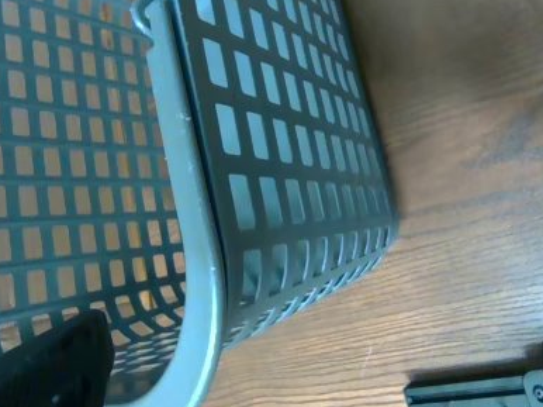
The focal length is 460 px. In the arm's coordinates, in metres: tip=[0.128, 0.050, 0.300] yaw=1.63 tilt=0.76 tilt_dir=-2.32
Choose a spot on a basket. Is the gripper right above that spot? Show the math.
Basket: at (125, 76)
Going straight down, the gripper lands at: (540, 244)
Gap right in the image ≈ -0.341 m
Gap up in the image ≈ 0.147 m
Image right, in the arm's axes = (cos(yaw), sin(yaw)) = (cos(1.63), sin(1.63)) = (-0.059, 0.998)
Image up, in the arm's axes = (-sin(yaw), cos(yaw)) = (-0.998, -0.059)
Move = gap right × image right + gap up × image up = -0.341 × (-0.059, 0.998) + 0.147 × (-0.998, -0.059) = (-0.127, -0.349) m
Target = tip + move = (0.128, 0.050) + (-0.127, -0.349) = (0.001, -0.299) m
Distance to move = √((-0.127)² + (-0.349)²) = 0.371 m
Lined up (within 0.02 m)? 0.371 ≥ 0.02, so no
